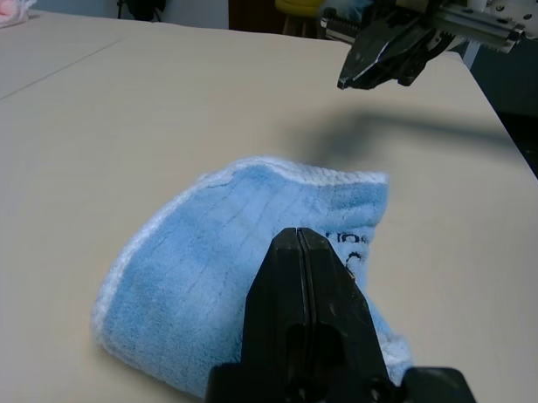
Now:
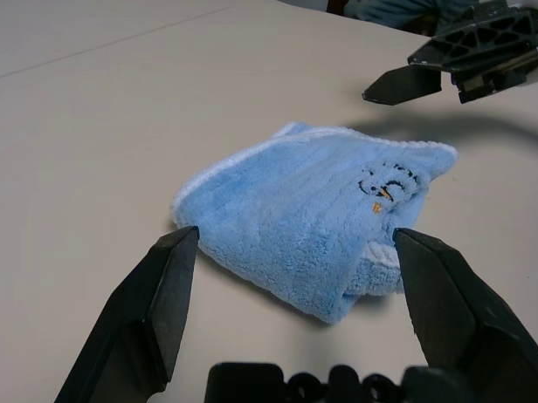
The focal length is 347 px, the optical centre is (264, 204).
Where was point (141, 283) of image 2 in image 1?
on the gripper
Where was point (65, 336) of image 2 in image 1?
out of view
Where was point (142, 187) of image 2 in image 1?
[40, 283]
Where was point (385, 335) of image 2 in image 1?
hidden
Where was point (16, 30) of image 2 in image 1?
out of view
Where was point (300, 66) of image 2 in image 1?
[208, 94]
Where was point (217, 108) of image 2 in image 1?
[121, 162]
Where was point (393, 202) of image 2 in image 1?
moved
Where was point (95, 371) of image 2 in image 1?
on the gripper
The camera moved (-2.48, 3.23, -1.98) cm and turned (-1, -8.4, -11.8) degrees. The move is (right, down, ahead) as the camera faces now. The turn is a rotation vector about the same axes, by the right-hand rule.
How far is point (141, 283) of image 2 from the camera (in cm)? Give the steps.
In image 1: it moves with the camera, so can't triangulate
Estimated depth ≈ 7.7 cm
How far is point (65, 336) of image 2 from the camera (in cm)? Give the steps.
In image 1: out of view, so can't triangulate
Estimated depth ≈ 16.7 cm
